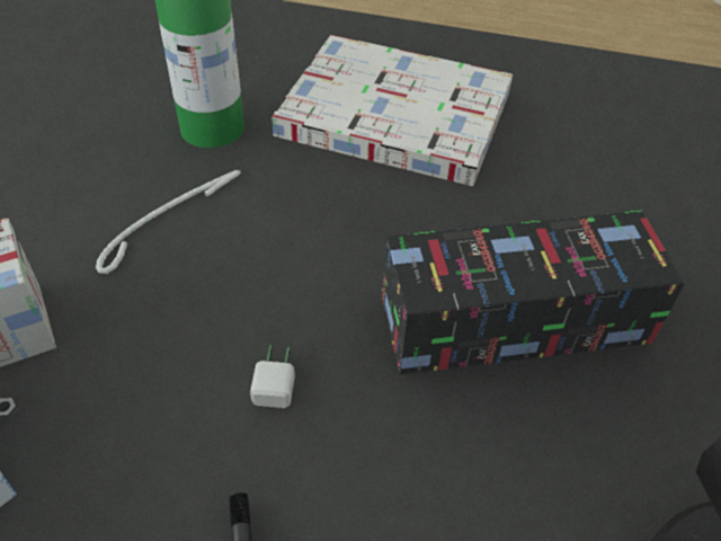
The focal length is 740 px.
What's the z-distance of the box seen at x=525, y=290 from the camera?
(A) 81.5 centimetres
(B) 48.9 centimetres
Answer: B
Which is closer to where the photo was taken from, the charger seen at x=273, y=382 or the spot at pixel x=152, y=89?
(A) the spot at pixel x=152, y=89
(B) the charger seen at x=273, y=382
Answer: B
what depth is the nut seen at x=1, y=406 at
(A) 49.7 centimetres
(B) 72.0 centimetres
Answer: A
